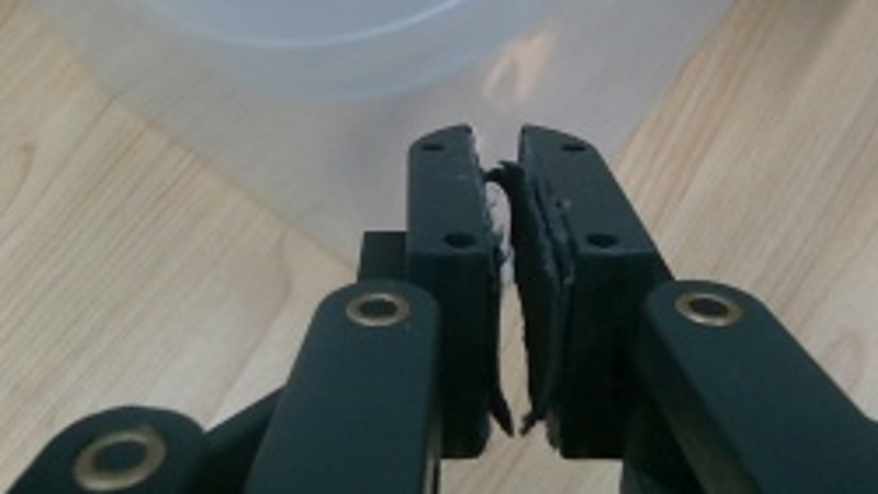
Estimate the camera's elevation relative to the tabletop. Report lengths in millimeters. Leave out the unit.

173

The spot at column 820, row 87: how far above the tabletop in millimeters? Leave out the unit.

0

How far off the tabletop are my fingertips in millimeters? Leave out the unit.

75

